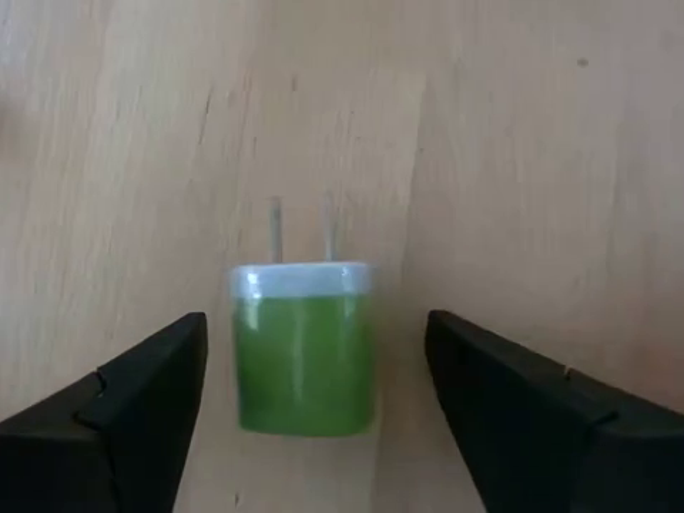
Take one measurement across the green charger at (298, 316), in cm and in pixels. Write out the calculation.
Real size ≈ 3.0 cm
Edges: (232, 318), (370, 314)
Size in the image = √((370 − 232)² + (318 − 314)²) = 138 px
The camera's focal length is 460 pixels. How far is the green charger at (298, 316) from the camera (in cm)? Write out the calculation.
Distance from the camera = focal length × real size ÷ size in the image = 460 × 3.0 ÷ 138 = 10.0 cm
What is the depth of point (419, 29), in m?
0.119
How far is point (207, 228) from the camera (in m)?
0.126
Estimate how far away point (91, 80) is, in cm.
13.7
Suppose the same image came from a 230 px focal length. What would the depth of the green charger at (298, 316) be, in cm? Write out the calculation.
Distance from the camera = focal length × real size ÷ size in the image = 230 × 3.0 ÷ 138 = 5.0 cm
